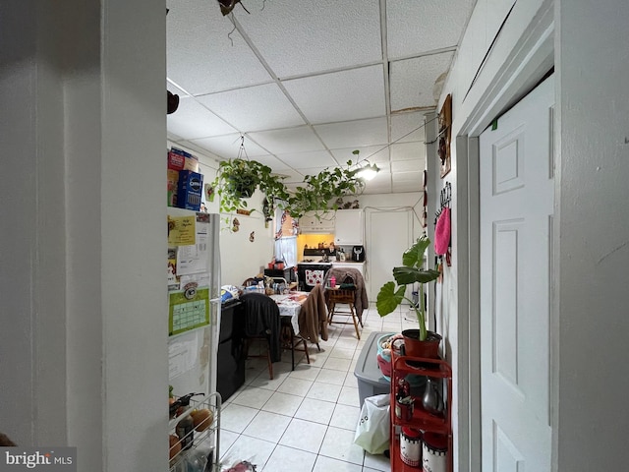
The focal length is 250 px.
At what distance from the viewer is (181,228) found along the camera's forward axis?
3.64 ft

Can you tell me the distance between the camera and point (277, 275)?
163 inches

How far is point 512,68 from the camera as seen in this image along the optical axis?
72 centimetres

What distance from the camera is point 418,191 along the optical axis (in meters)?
5.09

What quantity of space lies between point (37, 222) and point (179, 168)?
71 cm

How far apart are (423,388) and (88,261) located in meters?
1.78

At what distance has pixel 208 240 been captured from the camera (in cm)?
140

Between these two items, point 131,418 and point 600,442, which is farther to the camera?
point 131,418

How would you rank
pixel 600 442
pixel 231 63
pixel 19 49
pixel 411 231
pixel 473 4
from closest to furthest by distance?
pixel 600 442, pixel 19 49, pixel 473 4, pixel 231 63, pixel 411 231

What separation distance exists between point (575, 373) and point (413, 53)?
151cm

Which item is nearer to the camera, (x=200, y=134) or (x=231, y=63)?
(x=231, y=63)

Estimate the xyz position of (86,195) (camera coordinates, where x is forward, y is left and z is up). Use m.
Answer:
(0.53, 0.49, 0.09)

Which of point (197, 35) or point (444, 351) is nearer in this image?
point (197, 35)

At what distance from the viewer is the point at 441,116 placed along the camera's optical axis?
5.10 ft

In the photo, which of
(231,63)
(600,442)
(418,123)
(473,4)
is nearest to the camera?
(600,442)

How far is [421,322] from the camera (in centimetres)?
151

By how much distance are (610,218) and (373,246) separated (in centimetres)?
524

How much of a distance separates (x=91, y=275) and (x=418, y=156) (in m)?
3.20

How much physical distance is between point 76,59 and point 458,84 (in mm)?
1448

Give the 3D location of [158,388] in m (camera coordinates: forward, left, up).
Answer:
(0.66, 0.42, -0.41)

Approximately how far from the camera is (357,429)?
1.81 m

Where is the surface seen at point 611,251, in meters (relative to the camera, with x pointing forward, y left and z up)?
(0.29, -0.34, -0.02)

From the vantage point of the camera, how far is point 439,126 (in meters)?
1.63
